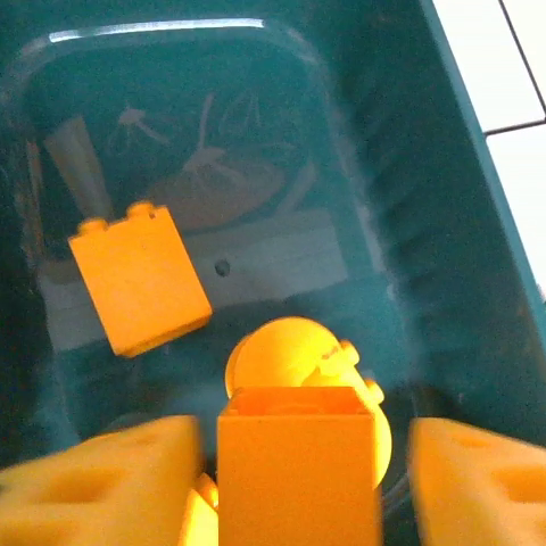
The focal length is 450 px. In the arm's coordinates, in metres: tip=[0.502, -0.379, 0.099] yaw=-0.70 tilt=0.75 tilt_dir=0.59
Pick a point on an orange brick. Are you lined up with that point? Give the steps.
Orange brick: pixel (298, 466)
Where the gripper would land if it went straight down: (304, 439)
Error right in the image ≈ -0.005 m
Error up in the image ≈ -0.003 m
Image right, in the arm's axes = (cos(yaw), sin(yaw)) = (cos(-0.70), sin(-0.70)) = (0.765, -0.644)
Image up, in the arm's axes = (-sin(yaw), cos(yaw)) = (0.644, 0.765)
Move = error right × image right + error up × image up = -0.005 × (0.765, -0.644) + (-0.003) × (0.644, 0.765) = (-0.006, 0.001) m
New position = tip + move = (0.502, -0.379) + (-0.006, 0.001) = (0.496, -0.378) m
Length of the move = √((-0.006)² + 0.001²) = 0.006 m
Lined up (within 0.02 m)? 0.006 < 0.02, so yes
